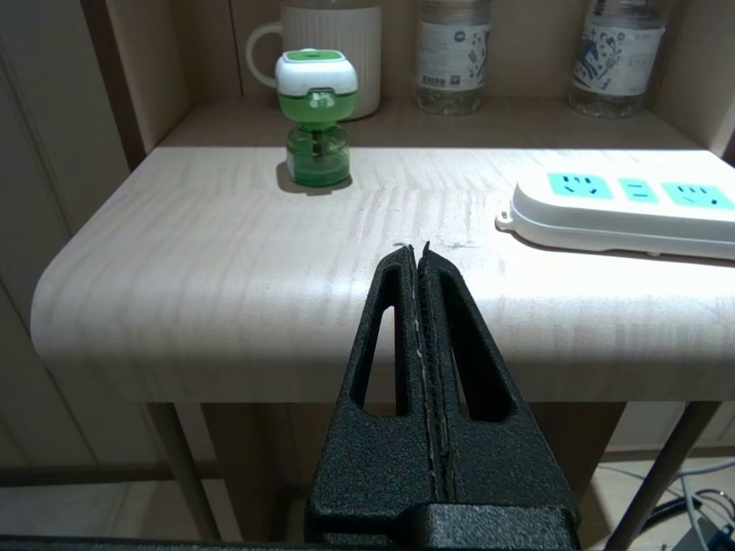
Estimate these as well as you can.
Query: between pixel (353, 516) and the strip at pixel (670, 211) which is further from camera
a) pixel (353, 516)
b) the strip at pixel (670, 211)
Result: b
Query: between pixel (288, 101) and pixel (113, 295) which is further from camera
a) pixel (288, 101)
b) pixel (113, 295)
Result: a
Query: between pixel (571, 257) and pixel (694, 526) which is further from camera
a) pixel (694, 526)
b) pixel (571, 257)
Result: a
Query: between pixel (680, 75) and pixel (25, 193) which is further from camera
a) pixel (680, 75)
b) pixel (25, 193)
Result: b
Query: Measure how far the strip at pixel (670, 211) and pixel (288, 101) are from each other.
a) 0.140 m
b) 0.231 m
Result: b
Query: How distant is pixel (571, 257) from pixel (353, 516)?
a) 0.249 m
b) 2.266 m
c) 1.086 m
d) 0.520 m
Result: a
